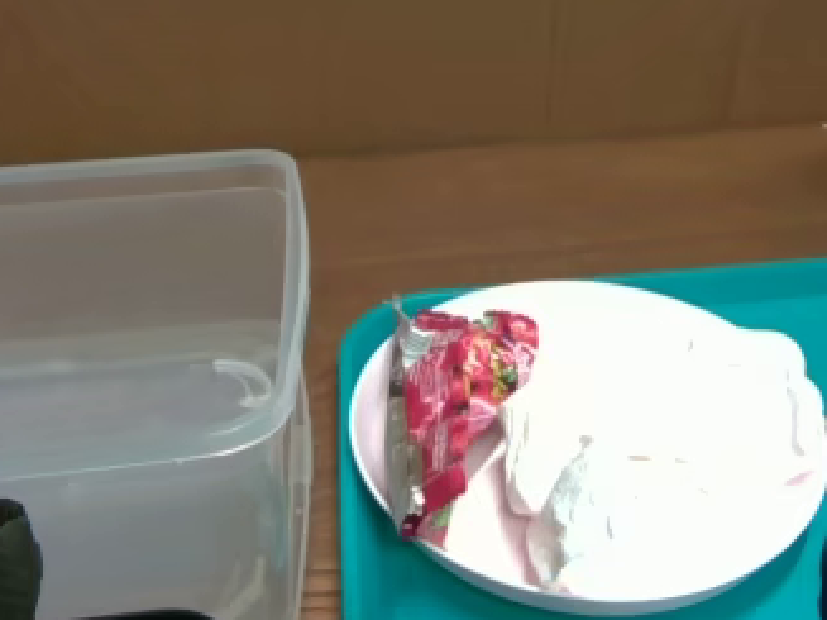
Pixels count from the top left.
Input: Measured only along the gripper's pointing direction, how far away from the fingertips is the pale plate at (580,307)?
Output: 27.6 centimeters
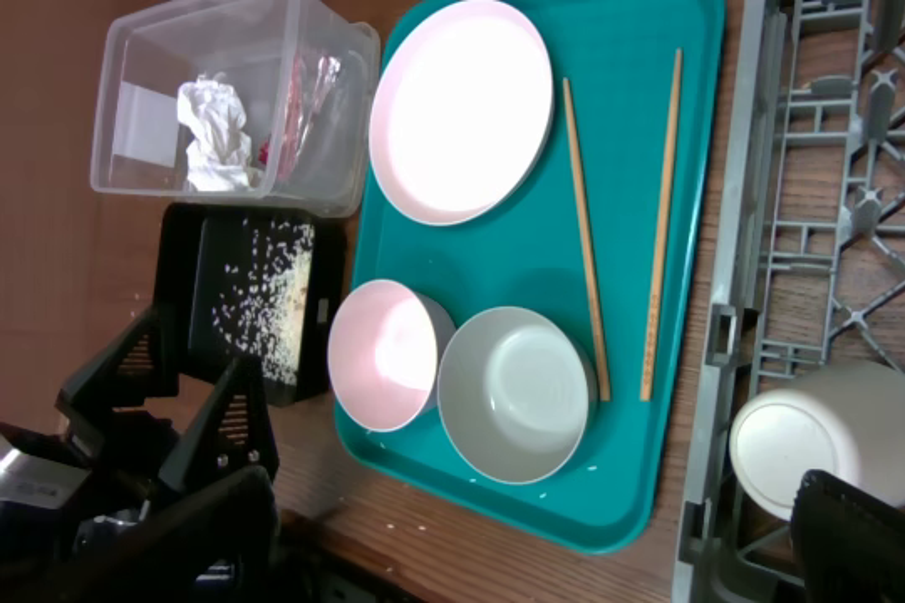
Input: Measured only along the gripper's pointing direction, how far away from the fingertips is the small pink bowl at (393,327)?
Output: 35.2 centimeters
